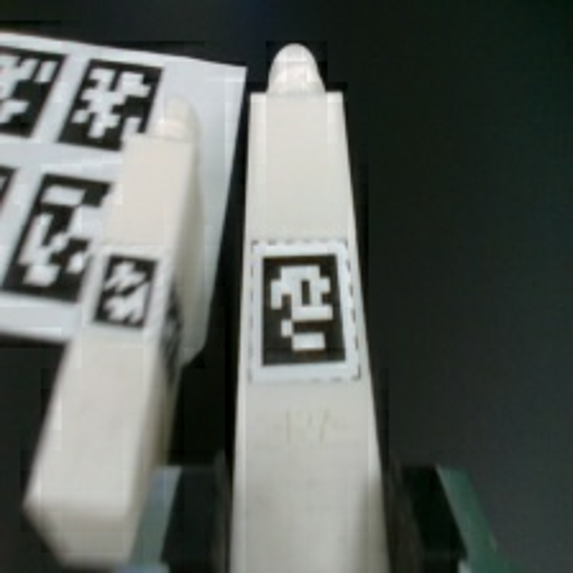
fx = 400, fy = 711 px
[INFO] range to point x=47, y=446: 0.127 m
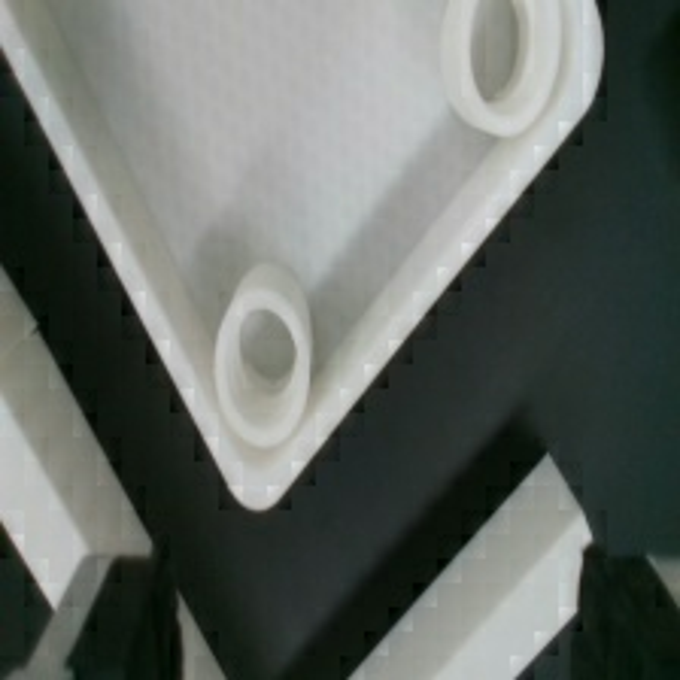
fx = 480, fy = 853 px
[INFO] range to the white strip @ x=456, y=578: 0.205 m
